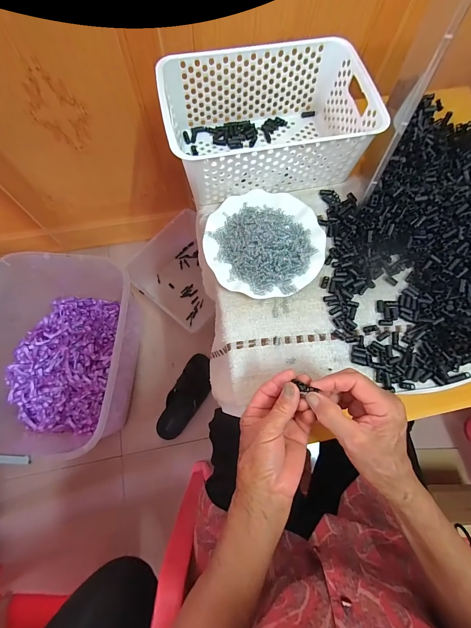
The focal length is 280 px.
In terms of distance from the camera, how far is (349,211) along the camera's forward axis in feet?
1.500

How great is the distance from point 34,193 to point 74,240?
0.787 feet

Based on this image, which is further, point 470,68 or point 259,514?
point 470,68

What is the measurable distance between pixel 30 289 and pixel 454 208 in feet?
3.610

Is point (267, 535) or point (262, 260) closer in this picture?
point (267, 535)

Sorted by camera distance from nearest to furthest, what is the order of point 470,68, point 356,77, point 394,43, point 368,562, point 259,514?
point 259,514 → point 368,562 → point 356,77 → point 394,43 → point 470,68

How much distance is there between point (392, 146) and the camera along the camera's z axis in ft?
1.204

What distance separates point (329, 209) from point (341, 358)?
25.0 centimetres

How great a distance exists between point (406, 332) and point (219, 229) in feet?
1.054

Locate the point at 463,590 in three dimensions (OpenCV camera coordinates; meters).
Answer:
(0.213, 0.258, 0.266)

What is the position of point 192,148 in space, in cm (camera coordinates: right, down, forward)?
(-7.7, -29.8, 51.2)

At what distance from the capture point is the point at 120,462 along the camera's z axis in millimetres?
801

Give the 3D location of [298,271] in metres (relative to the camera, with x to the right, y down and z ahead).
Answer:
(0.095, -0.064, 0.427)

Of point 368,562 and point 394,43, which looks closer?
point 368,562

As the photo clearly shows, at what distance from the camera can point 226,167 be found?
1.316 feet

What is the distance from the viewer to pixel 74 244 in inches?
38.18

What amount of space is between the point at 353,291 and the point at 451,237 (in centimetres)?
15.7

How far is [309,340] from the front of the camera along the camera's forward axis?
416 millimetres

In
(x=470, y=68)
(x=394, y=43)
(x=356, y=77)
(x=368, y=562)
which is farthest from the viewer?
(x=470, y=68)

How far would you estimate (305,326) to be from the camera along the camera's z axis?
42.2 cm

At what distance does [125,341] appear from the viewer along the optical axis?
2.738 ft

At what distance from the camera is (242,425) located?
1.081 ft

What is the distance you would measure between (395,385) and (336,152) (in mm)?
346
